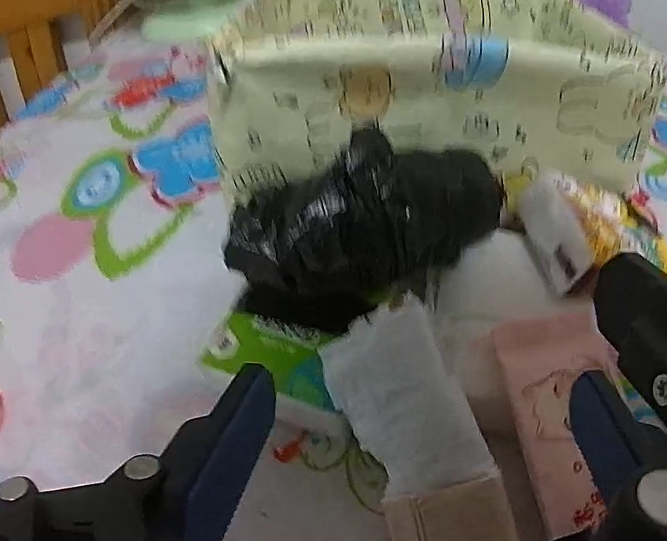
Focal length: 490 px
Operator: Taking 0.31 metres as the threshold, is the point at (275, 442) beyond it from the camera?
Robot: No.
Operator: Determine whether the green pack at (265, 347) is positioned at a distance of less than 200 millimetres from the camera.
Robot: Yes.
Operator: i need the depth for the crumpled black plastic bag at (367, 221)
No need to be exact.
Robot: 16 centimetres.
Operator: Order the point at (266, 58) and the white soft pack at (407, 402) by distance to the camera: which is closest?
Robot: The white soft pack at (407, 402).
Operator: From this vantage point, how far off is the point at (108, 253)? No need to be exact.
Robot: 23 centimetres.
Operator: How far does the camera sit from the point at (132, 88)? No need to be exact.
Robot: 38 centimetres.
